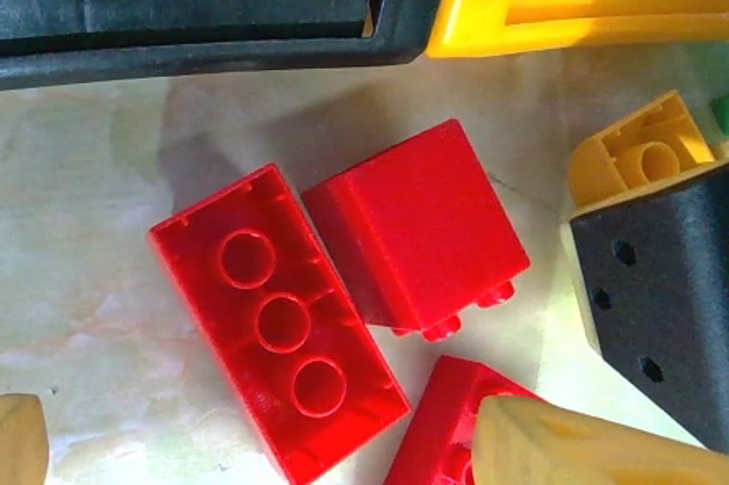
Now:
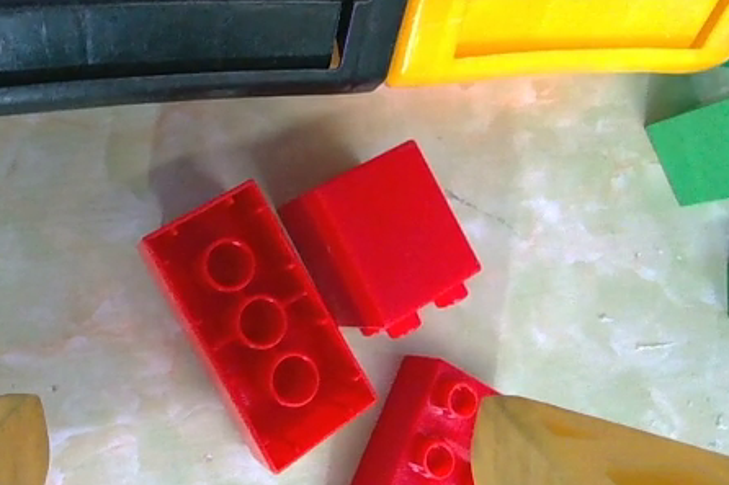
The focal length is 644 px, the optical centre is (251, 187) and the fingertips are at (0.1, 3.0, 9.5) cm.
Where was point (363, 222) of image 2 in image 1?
[398, 212]
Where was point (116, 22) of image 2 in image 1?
out of view
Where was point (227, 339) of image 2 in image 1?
[243, 342]
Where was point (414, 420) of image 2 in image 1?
[450, 430]
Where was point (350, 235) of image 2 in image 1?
[383, 227]
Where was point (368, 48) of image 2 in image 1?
[407, 13]
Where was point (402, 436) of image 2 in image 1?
[437, 448]
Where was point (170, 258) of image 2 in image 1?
[181, 252]
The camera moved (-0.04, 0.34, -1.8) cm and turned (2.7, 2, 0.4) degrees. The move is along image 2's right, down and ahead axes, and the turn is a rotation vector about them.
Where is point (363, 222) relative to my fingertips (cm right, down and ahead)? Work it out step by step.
In image 1: (398, 212)
Lens distortion: small
With the camera's turn undone = (398, 212) rotated by (-2.7, -2, -0.4) degrees = (375, 241)
Shift in y = 241 - 222 = 19 px
Pixels from centre = 241 - 187 = 54 px
Depth = (focal length * move down - pixels from centre * move ahead) / shift = (644 * 0.34 - 54 * (-1.8)) / 19 = (218.96 - (-97.2)) / 19 = 316.16 / 19 = 16.6 cm
Right of the camera = (x - centre x) * depth / focal length = (363 - 251) * 16.6 / 644 = 2.9 cm
Down from the camera = (y - centre y) * depth / focal length = (222 - 187) * 16.6 / 644 = 0.9 cm
Offset = (right, down, depth) - fingertips = (2.9, 0.9, 16.6) - (0.1, 3.0, 9.5) = (2.8, -2.1, 7.1) cm
Between the fingers? no
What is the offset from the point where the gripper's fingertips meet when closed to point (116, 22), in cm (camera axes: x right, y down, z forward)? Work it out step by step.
In image 1: out of view, so can't triangulate
Depth: about 14.1 cm
Right of the camera = (x - centre x) * depth / focal length = (116 - 251) * 14.1 / 644 = -3.0 cm
Down from the camera = (y - centre y) * depth / focal length = (22 - 187) * 14.1 / 644 = -3.6 cm
Offset = (right, down, depth) - fingertips = (-3.0, -3.6, 14.1) - (0.1, 3.0, 9.5) = (-3.1, -6.6, 4.6) cm
Between the fingers? no
